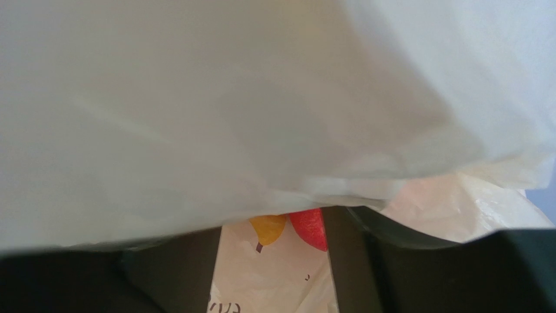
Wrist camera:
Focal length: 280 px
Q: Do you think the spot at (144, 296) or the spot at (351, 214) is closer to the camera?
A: spot at (144, 296)
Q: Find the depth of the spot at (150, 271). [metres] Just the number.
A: 0.06
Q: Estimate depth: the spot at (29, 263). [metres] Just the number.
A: 0.04
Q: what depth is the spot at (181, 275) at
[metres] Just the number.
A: 0.08
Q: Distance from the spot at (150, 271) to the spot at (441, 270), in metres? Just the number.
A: 0.06
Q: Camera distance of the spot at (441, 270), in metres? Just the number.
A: 0.04
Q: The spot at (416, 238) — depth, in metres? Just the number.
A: 0.08
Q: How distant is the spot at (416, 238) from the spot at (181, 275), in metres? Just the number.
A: 0.07
